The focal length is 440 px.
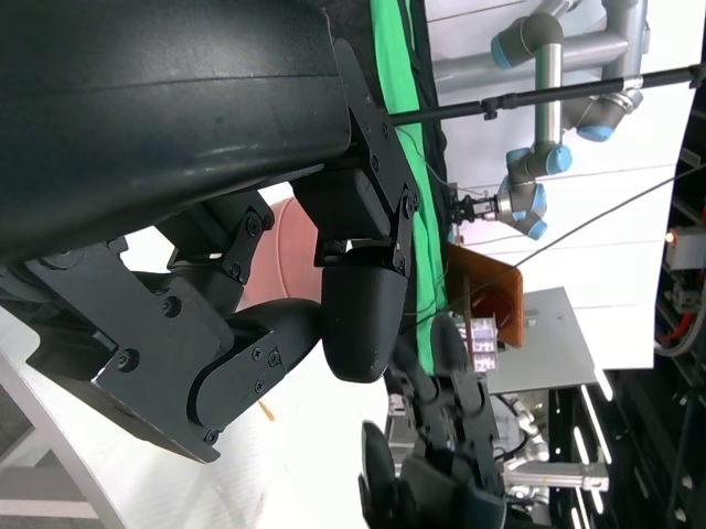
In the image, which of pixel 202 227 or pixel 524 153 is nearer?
pixel 202 227

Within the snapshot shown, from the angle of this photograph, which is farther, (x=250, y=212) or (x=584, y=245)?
(x=584, y=245)

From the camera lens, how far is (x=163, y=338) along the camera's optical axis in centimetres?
9.0

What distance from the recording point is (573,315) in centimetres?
162.6

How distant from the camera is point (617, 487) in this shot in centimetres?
384.4

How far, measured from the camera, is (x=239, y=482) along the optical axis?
349 mm

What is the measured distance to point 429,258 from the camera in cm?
106.7

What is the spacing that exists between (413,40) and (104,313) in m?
1.232

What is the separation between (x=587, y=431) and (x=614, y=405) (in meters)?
0.354

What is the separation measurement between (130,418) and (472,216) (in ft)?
4.692

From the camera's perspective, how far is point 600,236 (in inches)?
83.41

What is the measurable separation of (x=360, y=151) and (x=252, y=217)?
1.51 inches

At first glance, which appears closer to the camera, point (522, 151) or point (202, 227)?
point (202, 227)

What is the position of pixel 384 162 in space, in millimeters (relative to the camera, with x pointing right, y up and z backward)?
(7, 30, -127)

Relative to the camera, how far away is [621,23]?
4.871 ft

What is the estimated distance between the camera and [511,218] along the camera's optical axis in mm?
1481

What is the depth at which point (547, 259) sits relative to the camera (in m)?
2.235

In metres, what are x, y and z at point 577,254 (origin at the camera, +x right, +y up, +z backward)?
(1.100, 0.054, -2.191)

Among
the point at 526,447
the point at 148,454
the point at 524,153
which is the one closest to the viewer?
the point at 148,454

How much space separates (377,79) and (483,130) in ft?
4.183

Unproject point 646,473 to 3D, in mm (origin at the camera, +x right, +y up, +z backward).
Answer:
(2422, -1759, -3639)

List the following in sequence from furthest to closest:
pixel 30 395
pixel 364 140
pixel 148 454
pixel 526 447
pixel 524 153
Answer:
1. pixel 526 447
2. pixel 524 153
3. pixel 148 454
4. pixel 30 395
5. pixel 364 140

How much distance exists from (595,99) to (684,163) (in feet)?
6.650
